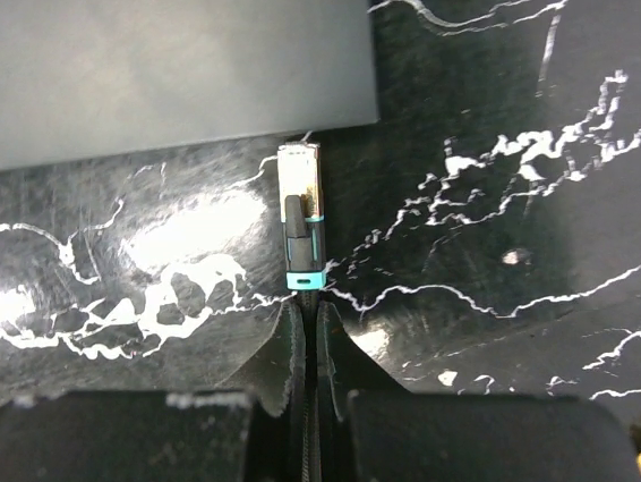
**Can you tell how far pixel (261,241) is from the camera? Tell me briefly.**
Somewhere near 14.7 centimeters.

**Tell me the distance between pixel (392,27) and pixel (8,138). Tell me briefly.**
~10.9 centimeters

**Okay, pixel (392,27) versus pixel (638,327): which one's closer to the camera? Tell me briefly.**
The nearer one is pixel (392,27).

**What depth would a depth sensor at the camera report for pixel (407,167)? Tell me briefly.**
It's 14.0 centimeters away.

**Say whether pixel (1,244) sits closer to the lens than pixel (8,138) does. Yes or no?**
no

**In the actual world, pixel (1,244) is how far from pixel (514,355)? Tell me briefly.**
Roughly 18.3 centimeters in a straight line.

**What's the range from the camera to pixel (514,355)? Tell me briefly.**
Somewhere near 15.8 centimeters.

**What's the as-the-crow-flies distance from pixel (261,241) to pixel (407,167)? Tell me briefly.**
Approximately 5.3 centimeters.

